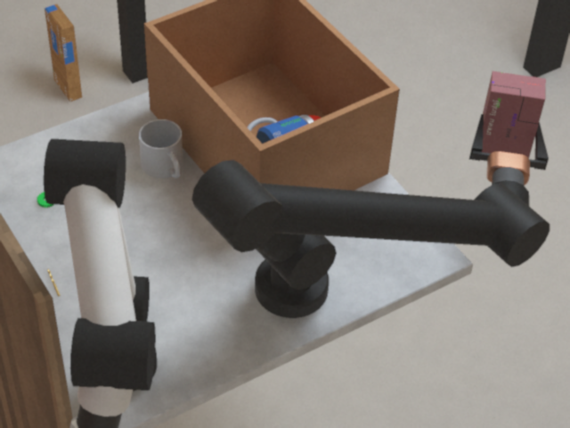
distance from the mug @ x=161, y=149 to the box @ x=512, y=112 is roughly 0.6 m
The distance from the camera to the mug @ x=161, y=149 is 2.3 m.
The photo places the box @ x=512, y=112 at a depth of 2.3 m.
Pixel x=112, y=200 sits 1.6 m from the camera.
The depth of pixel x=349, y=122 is 2.2 m.
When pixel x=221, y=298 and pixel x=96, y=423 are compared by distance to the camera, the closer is pixel x=96, y=423.
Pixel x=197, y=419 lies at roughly 3.0 m from the camera.
